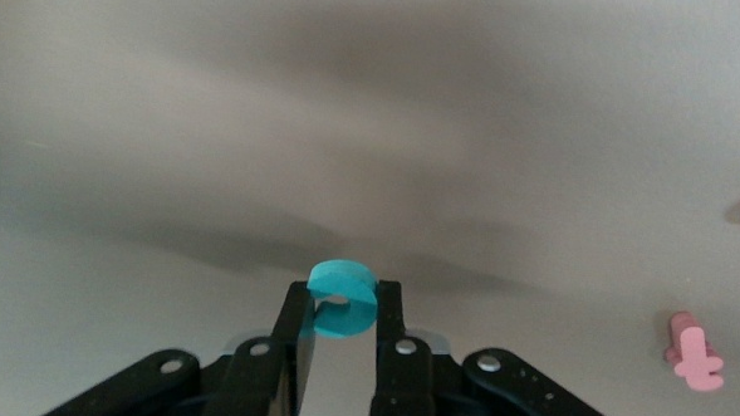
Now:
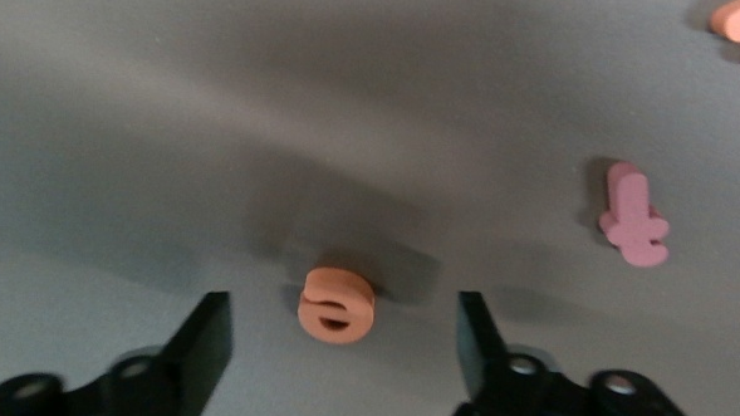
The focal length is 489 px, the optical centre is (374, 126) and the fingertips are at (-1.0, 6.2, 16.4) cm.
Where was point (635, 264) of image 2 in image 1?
[696, 389]
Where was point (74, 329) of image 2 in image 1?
out of view
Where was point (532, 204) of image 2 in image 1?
[613, 344]
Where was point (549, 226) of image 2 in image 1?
[626, 358]
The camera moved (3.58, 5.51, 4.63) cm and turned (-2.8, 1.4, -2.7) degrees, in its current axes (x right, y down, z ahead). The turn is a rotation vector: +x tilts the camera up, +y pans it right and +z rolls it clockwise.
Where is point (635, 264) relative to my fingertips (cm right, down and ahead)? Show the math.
Match in image 1: (696, 389)
Lens distortion: small
Without the rotation = (696, 389) rotated by (2.8, -1.4, 2.7) degrees = (660, 369)
Shift in y = 369 - 264 = 105 px
Pixels from centre = 369 - 126 = 243 px
Depth = (focal length * move down - pixels from centre * move ahead) / shift = (489 * 5.51 - 243 * 4.63) / 105 = (2694.39 - 1125.09) / 105 = 1569.3 / 105 = 14.9 cm
Right of the camera = (x - centre x) * depth / focal length = (635 - 374) * 14.9 / 489 = 8.0 cm
Down from the camera = (y - centre y) * depth / focal length = (264 - 126) * 14.9 / 489 = 4.2 cm
Offset = (right, down, depth) - fingertips = (8.0, 4.2, 14.9) - (-1.0, 6.2, 16.4) = (9.0, -2.0, -1.5) cm
Would the fingertips close on that exact spot? no
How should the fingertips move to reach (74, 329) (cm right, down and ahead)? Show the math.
Match in image 1: out of view, so can't triangulate
Depth by eye: about 17.2 cm
Right of the camera: about -10.7 cm
Down from the camera: about 7.3 cm
Offset = (right, down, depth) - fingertips = (-10.7, 7.3, 17.2) - (-1.0, 6.2, 16.4) = (-9.7, 1.1, 0.8) cm
Would the fingertips close on that exact spot? no
